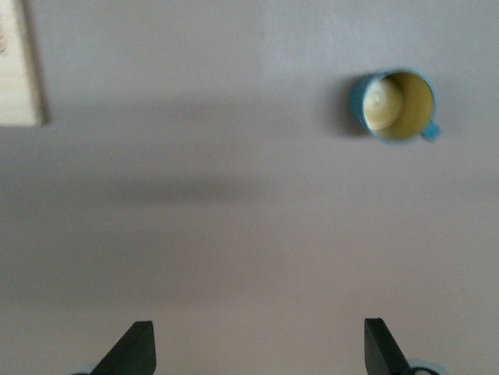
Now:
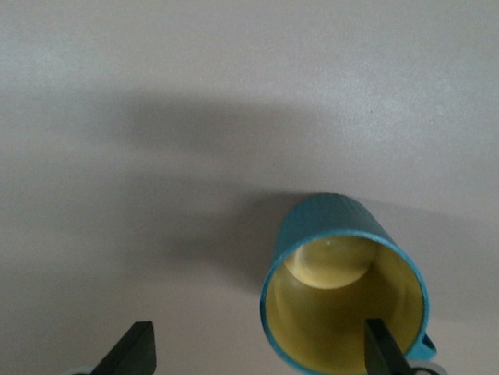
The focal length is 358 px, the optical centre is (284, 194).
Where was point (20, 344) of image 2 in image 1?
[212, 187]
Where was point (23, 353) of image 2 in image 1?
[214, 192]
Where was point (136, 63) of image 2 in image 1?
[270, 10]
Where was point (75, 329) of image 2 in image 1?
[242, 172]
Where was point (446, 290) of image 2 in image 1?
[446, 116]
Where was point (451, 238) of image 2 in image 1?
[446, 86]
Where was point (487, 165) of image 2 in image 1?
[461, 41]
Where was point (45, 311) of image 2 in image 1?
[225, 164]
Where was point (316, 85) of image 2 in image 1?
[367, 9]
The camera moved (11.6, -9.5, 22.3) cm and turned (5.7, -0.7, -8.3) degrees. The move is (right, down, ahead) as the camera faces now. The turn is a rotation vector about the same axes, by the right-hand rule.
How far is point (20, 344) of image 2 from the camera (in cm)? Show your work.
Match in image 1: (212, 187)
Lens distortion: small
Corrected for the turn = (212, 187) rotated by (-5.7, 0.7, 8.3) degrees = (216, 213)
Disparity in x = 216 − 20 = 196 px
Pixels from centre = 216 − 284 = -68 px
Depth = (focal length × move right − pixels from centre × move ahead) / disparity = (358 × 11.6 − (-68) × 22.3) / 196 = (4152.8 − (-1516.4)) / 196 = 5669.2 / 196 = 28.9 cm
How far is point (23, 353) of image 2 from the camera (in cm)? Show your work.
Match in image 1: (214, 192)
Lens distortion: small
Corrected for the turn = (214, 192) rotated by (-5.7, 0.7, 8.3) degrees = (217, 218)
Disparity in x = 217 − 23 = 194 px
Pixels from centre = 217 − 284 = -67 px
Depth = (focal length × move right − pixels from centre × move ahead) / disparity = (358 × 11.6 − (-67) × 22.3) / 194 = (4152.8 − (-1494.1)) / 194 = 5646.9 / 194 = 29.1 cm
